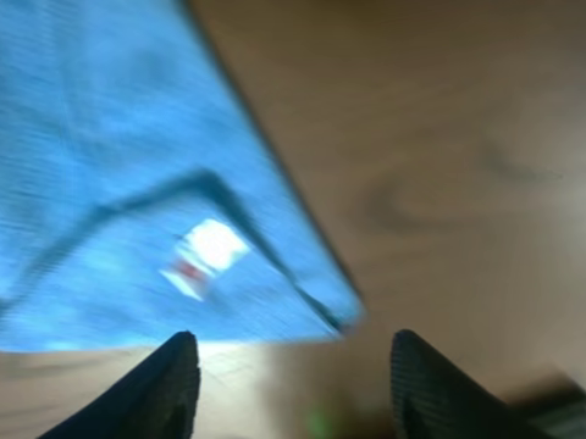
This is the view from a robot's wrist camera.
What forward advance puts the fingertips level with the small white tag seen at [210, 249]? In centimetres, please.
12.5
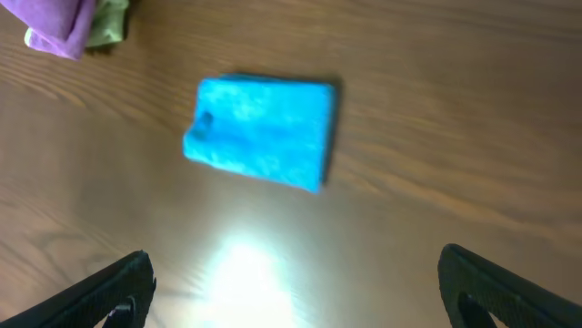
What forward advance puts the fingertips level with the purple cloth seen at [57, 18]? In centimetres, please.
33.3
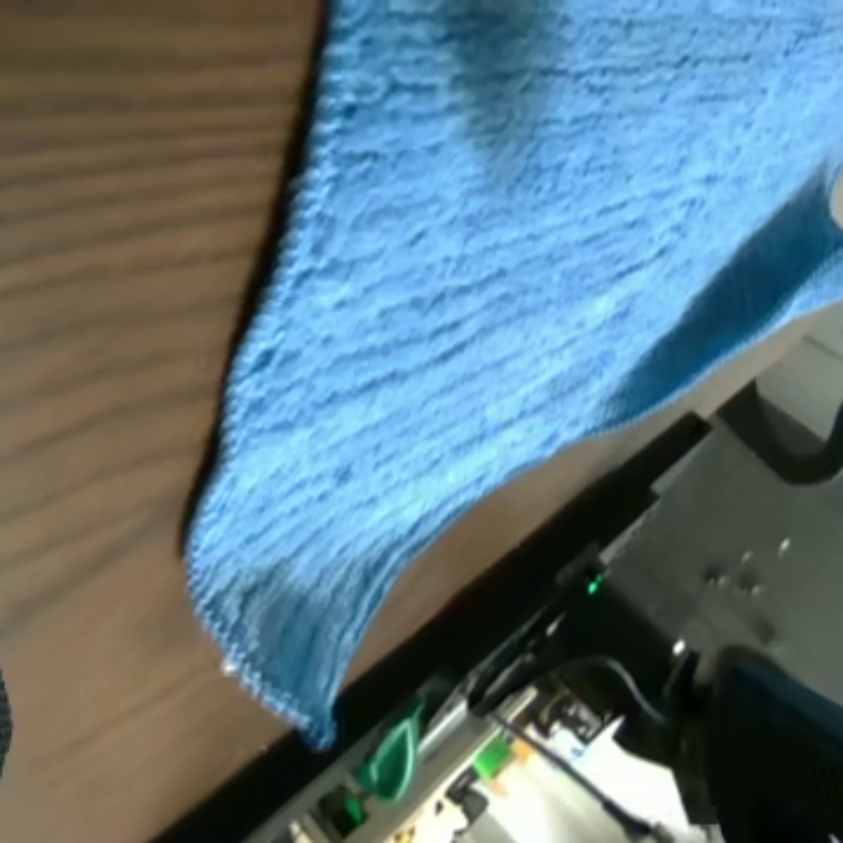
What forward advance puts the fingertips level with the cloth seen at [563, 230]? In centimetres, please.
8.1
